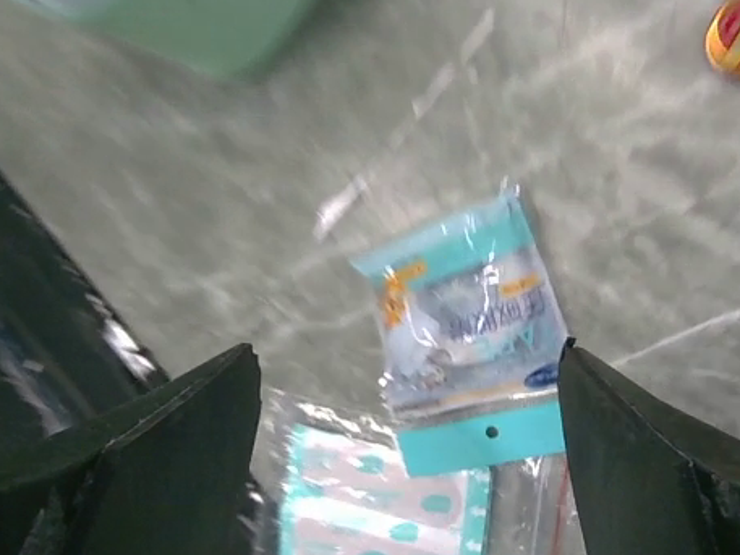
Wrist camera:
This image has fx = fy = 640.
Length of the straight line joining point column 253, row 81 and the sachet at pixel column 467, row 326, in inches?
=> 5.5 in
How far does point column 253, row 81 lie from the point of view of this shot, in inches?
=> 10.9 in
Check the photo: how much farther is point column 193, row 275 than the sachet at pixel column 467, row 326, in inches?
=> 2.7 in
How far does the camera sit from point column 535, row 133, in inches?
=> 8.9 in
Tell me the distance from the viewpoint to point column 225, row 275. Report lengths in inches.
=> 11.4 in
